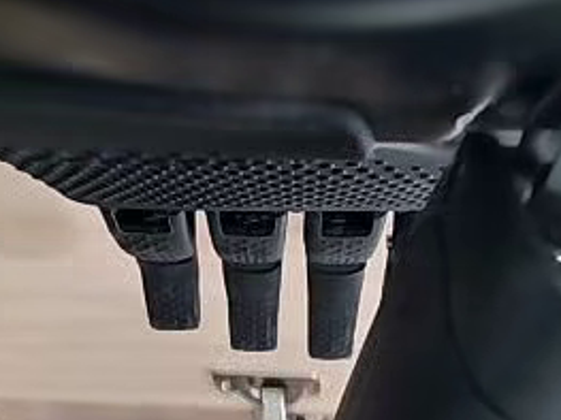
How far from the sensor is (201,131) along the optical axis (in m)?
0.064

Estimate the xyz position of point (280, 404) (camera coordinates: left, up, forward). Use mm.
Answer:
(0, -97, 314)

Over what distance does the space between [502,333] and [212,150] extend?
0.033 meters

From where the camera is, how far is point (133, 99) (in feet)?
0.203

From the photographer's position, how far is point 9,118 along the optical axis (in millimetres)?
68

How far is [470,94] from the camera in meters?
0.057

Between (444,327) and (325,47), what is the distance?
0.026 metres

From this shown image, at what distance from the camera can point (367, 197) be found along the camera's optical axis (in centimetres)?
8.5

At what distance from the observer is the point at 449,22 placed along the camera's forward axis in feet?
0.174

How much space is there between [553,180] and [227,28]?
29mm

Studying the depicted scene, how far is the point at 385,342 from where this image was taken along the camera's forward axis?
0.066m

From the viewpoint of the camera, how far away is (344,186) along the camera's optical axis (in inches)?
3.29

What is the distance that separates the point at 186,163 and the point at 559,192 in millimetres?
54

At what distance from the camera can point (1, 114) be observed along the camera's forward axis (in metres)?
0.067

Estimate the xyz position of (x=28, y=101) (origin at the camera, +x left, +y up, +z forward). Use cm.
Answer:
(2.4, 1.0, 6.6)

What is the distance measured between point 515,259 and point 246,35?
29mm

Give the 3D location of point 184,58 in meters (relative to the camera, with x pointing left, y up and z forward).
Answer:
(0.008, 0.013, 0.059)
